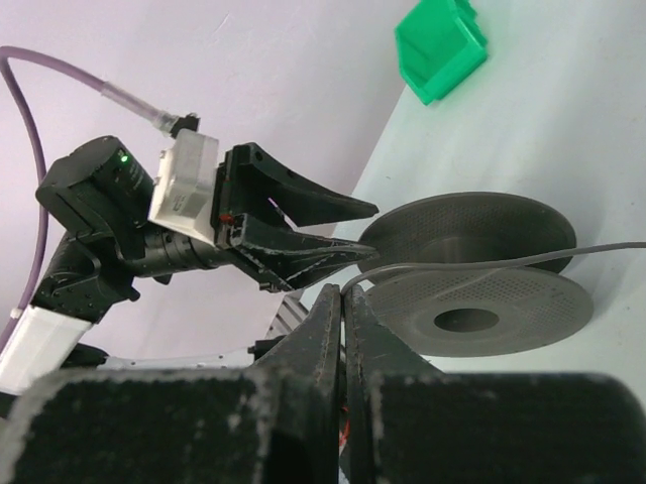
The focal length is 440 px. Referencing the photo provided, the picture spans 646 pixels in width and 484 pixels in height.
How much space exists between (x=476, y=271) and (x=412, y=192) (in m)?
0.40

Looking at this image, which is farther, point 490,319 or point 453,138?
point 453,138

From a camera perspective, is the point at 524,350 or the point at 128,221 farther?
the point at 524,350

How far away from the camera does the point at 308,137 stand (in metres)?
0.84

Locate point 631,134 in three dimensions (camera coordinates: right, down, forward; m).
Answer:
(0.304, -0.106, 0.409)

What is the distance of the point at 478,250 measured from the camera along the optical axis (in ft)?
1.15

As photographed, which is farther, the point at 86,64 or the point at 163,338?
the point at 163,338

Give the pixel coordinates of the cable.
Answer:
[640, 244]

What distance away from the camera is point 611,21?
48.0 cm

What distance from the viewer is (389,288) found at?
31.8cm

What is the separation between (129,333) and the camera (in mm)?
792

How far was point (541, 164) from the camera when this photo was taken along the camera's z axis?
48.7 centimetres

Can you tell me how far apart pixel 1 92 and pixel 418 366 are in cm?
77.2

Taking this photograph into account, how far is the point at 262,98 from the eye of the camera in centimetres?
78.4

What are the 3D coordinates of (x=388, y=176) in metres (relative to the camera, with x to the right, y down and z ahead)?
(0.113, -0.113, 0.748)

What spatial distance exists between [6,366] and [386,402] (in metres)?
0.52

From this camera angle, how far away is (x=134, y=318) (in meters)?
0.79

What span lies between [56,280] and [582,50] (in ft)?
1.97
